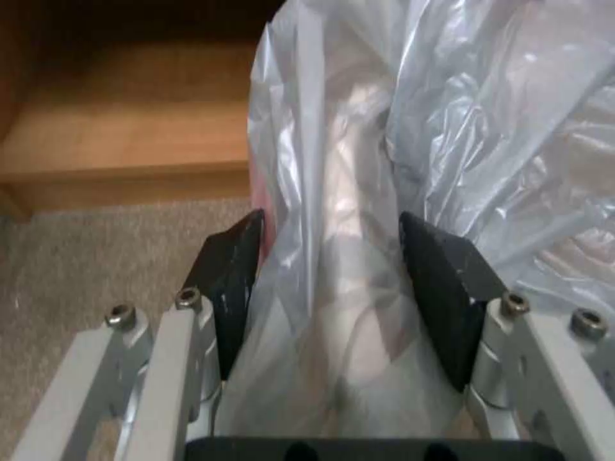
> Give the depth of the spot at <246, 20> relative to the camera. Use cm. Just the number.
50.4
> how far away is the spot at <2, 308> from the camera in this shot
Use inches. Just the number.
14.1
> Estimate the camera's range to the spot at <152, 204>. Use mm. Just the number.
421
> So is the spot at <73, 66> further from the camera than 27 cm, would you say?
Yes.
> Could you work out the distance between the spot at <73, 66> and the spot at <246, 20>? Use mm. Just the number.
254
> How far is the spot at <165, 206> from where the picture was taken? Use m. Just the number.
0.421
